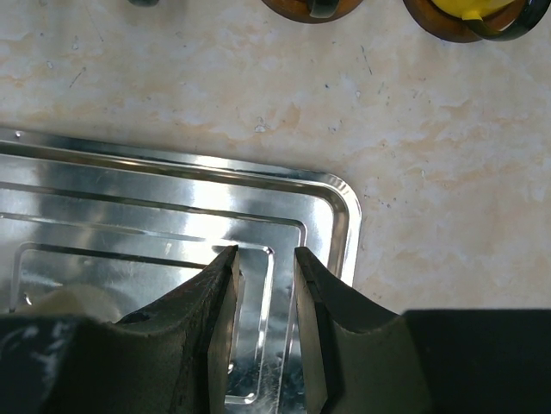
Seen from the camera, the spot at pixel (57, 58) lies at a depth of 25.4 centimeters.
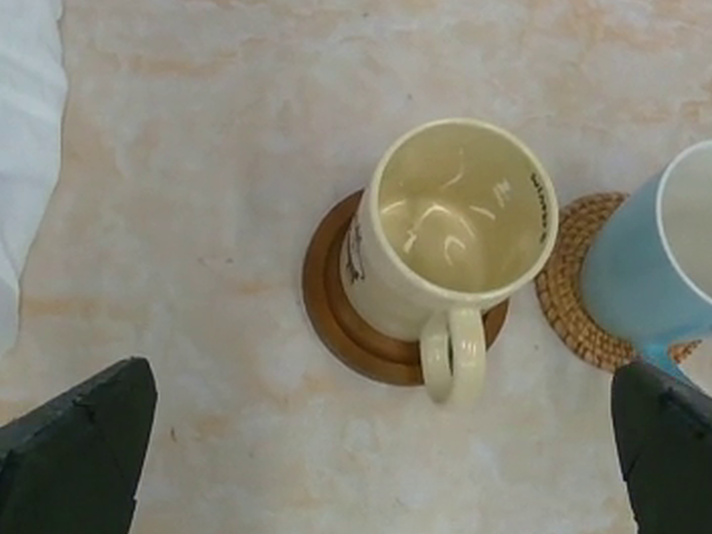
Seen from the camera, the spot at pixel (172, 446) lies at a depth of 37.5 centimeters.
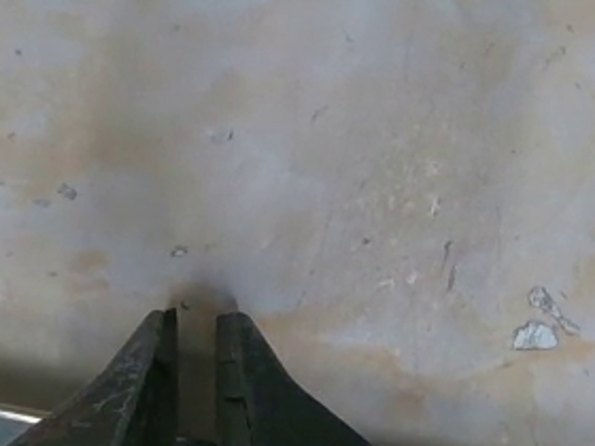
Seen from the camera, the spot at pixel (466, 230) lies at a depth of 15.3 centimeters.
